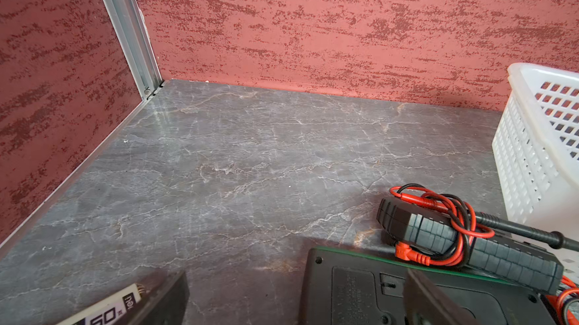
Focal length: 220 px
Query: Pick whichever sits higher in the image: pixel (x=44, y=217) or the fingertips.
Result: Pixel (x=44, y=217) is higher in the image.
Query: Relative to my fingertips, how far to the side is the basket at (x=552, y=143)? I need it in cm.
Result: For the basket at (x=552, y=143): 20 cm right.
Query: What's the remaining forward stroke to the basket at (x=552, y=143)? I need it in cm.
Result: That'd be 9 cm.
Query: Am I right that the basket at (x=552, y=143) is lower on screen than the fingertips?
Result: No.
